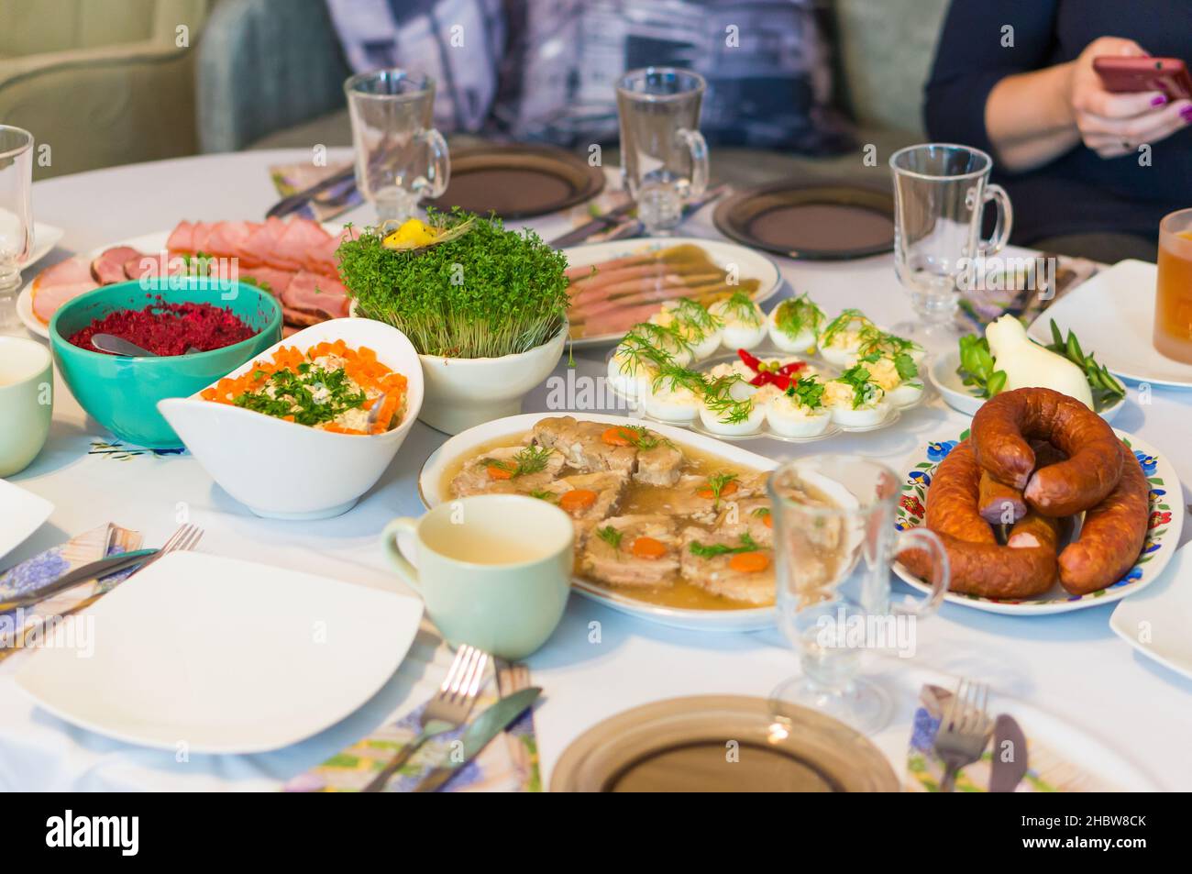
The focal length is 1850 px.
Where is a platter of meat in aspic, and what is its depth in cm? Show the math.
Location: (633, 509)
Endpoints: (458, 434), (773, 574)
Size in the image = sqrt((773 - 458)**2 + (574 - 434)**2) = 345 px
Actual size ~ 22.5 cm
Distance = focal length * actual size / size in the image = 1850 * 22.5 / 345 = 120.7 cm
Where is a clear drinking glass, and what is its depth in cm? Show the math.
Location: (843, 580)
Endpoints: (838, 457), (850, 724)
Size in the image = sqrt((850 - 838)**2 + (724 - 457)**2) = 267 px
Actual size ~ 15.3 cm
Distance = focal length * actual size / size in the image = 1850 * 15.3 / 267 = 106.0 cm
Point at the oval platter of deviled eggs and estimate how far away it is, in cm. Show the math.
Location: (766, 370)
Endpoints: (608, 360), (921, 377)
Size in the image = sqrt((921 - 608)**2 + (377 - 360)**2) = 313 px
Actual size ~ 22.8 cm
Distance = focal length * actual size / size in the image = 1850 * 22.8 / 313 = 134.8 cm
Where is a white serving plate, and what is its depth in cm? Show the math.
Location: (223, 656)
Endpoints: (19, 681), (416, 631)
Size in the image = sqrt((416 - 19)**2 + (681 - 631)**2) = 400 px
Actual size ~ 23.6 cm
Distance = focal length * actual size / size in the image = 1850 * 23.6 / 400 = 109.2 cm
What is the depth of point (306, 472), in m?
1.205
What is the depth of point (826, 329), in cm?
141.0
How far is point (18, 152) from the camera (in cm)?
140.7
